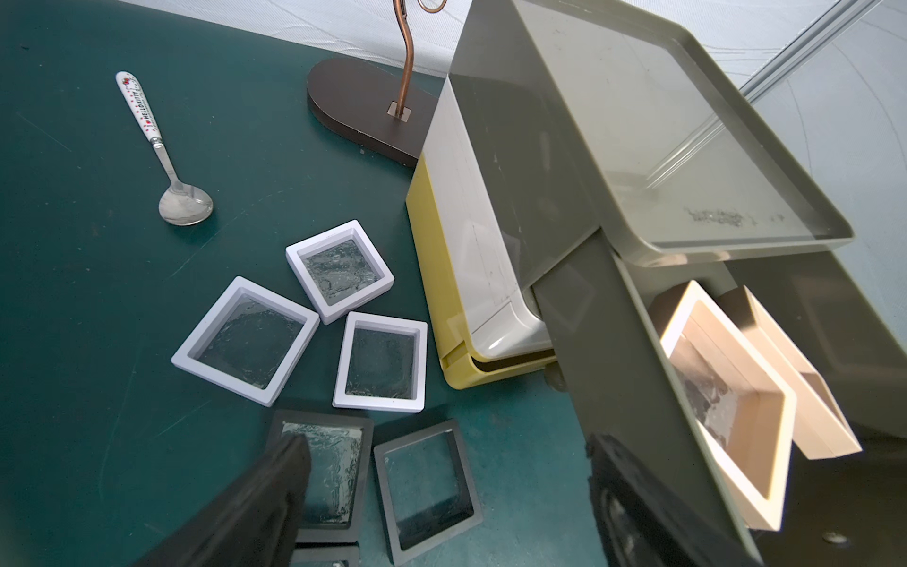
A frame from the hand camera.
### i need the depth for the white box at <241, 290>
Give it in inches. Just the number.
9.6

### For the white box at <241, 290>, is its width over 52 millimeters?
Yes

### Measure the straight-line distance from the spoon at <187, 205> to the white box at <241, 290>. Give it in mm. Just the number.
84

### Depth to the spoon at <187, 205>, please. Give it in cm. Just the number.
25.7

